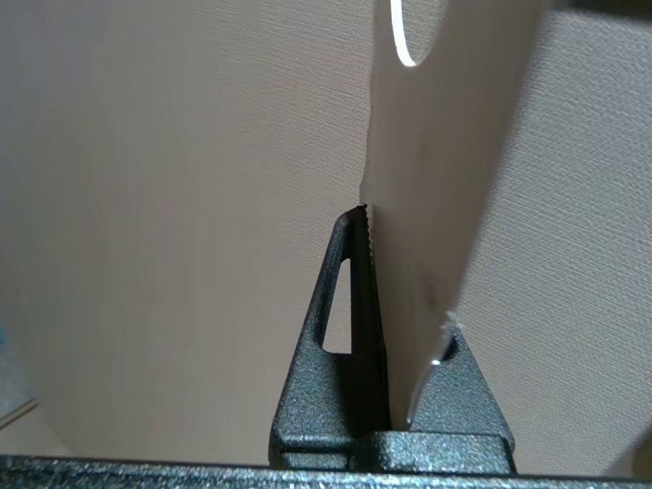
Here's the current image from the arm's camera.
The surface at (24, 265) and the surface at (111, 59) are 404 millimeters apart.
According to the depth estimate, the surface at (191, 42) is 189 millimeters from the camera.
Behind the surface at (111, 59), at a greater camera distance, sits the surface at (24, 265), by 293 millimeters.
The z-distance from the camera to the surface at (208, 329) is 295 millimeters.
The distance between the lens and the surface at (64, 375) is 651 millimeters.
